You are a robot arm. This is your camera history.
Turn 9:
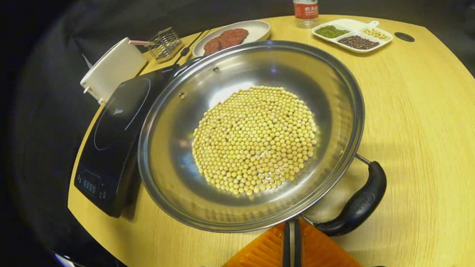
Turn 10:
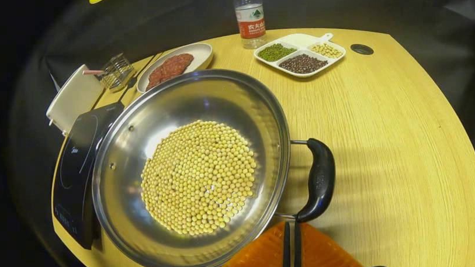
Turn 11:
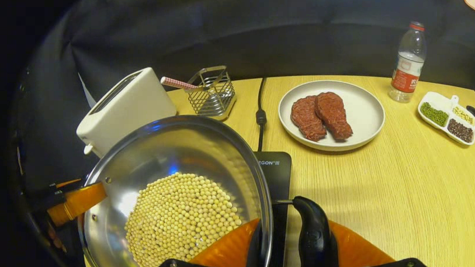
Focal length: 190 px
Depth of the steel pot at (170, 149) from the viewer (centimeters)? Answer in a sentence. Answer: The z-distance from the camera to the steel pot at (170, 149) is 25.3 cm.
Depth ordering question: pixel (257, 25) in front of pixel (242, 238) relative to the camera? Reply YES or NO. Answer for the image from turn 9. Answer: NO
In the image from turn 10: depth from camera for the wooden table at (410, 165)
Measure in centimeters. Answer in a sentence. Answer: The distance between the lens and the wooden table at (410, 165) is 15.2 cm.
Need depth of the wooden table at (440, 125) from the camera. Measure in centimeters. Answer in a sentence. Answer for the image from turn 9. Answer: The picture puts the wooden table at (440, 125) at a depth of 14.4 cm.
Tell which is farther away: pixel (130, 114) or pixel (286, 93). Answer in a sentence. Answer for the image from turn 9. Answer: Of pixel (130, 114) and pixel (286, 93), the one farther from the camera is pixel (130, 114).
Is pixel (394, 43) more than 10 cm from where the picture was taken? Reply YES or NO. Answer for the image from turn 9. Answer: YES
